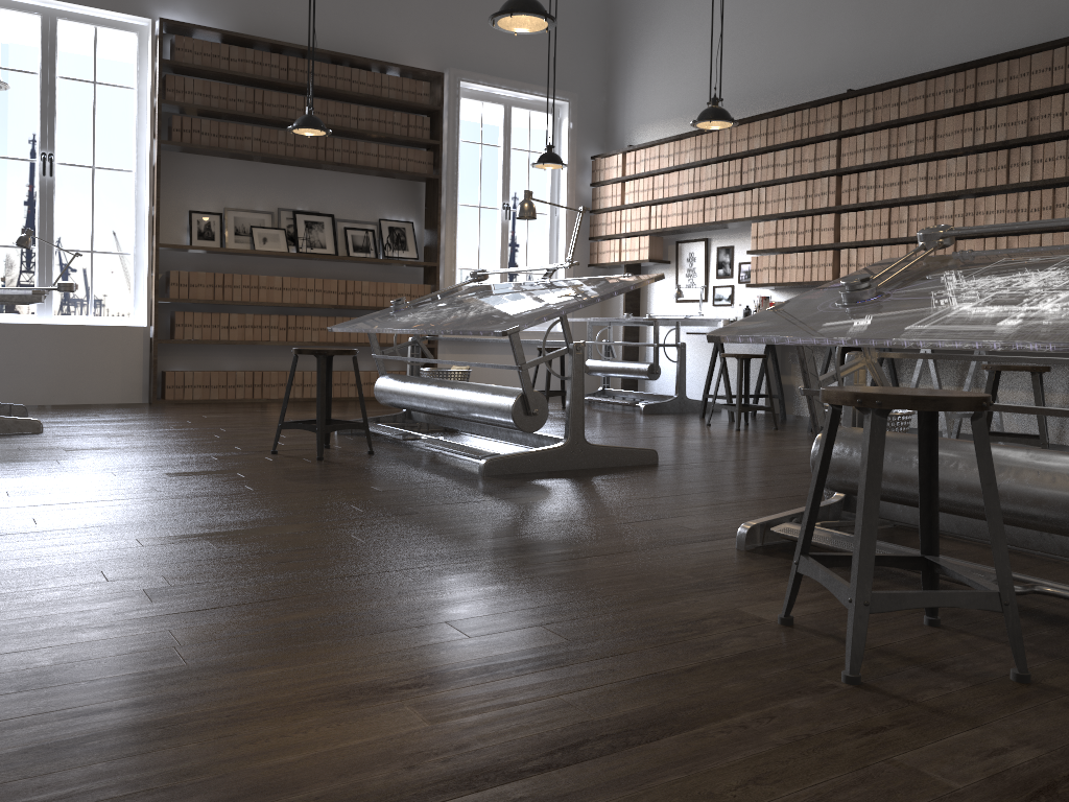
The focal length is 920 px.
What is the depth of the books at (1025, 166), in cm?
568.4
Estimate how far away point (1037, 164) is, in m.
5.593
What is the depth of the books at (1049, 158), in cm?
556.7
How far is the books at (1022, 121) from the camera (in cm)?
570.4
